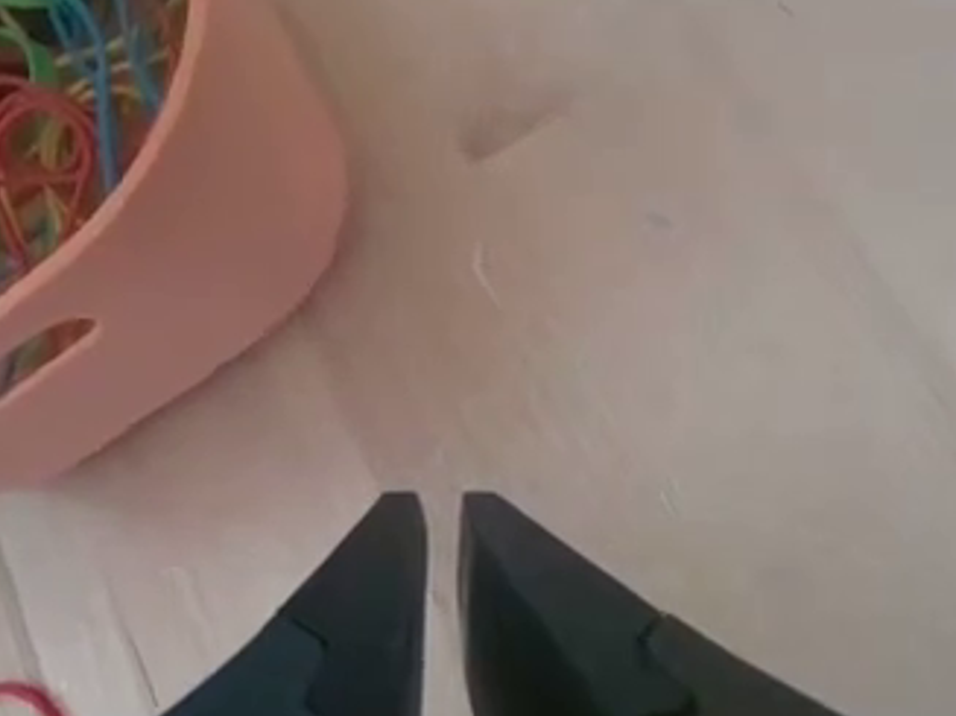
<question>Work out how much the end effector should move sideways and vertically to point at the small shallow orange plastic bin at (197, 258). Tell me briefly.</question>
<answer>Slide 0.035 meters to the left and 0.023 meters up.</answer>
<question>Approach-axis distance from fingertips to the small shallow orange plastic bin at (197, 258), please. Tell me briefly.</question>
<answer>0.050 meters in the pointing direction.</answer>
